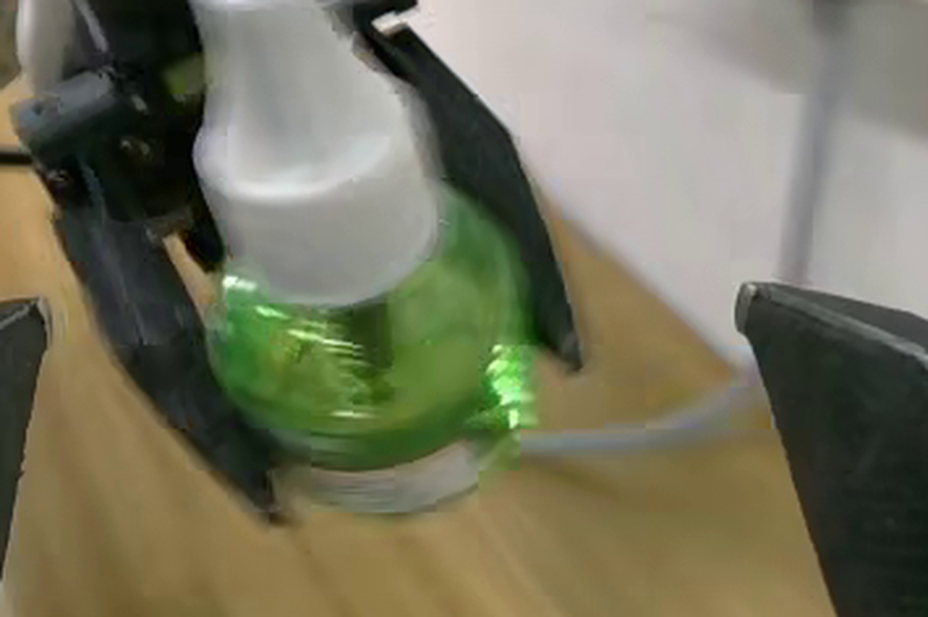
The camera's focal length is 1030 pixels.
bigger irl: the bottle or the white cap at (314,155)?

the bottle

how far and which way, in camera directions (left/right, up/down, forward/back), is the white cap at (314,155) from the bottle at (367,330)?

left: 0.7 cm, up: 2.3 cm, back: 1.2 cm

